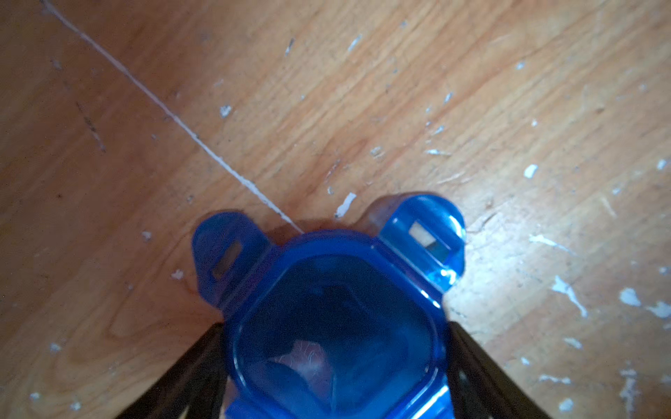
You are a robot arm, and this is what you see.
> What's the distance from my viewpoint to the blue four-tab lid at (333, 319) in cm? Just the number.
8.7
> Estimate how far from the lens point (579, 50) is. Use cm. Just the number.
7.6
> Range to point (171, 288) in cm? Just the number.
9.2
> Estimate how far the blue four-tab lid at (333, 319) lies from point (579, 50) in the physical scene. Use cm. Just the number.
11.8
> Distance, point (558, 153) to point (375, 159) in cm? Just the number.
6.4
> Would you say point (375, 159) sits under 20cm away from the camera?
Yes
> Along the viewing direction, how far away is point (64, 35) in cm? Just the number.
7.7
